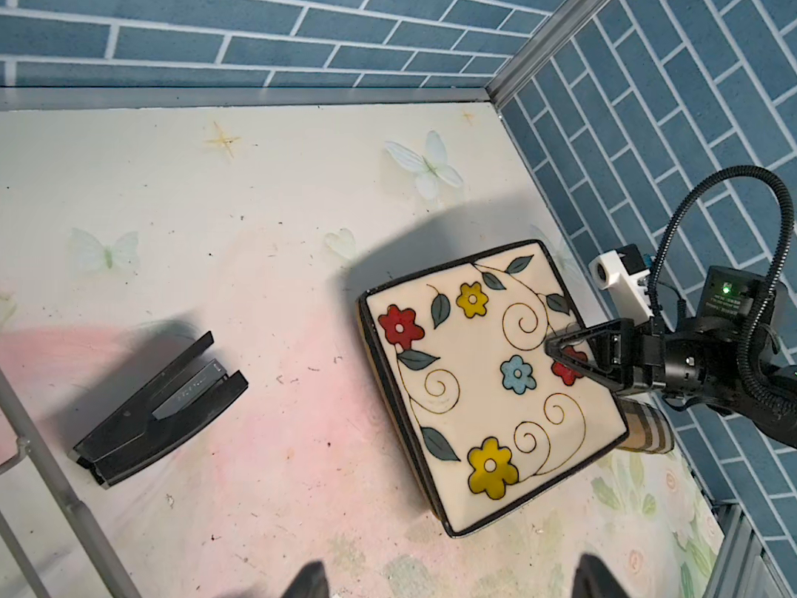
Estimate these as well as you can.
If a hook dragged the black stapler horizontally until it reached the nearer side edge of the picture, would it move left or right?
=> left
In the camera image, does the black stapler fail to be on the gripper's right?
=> yes
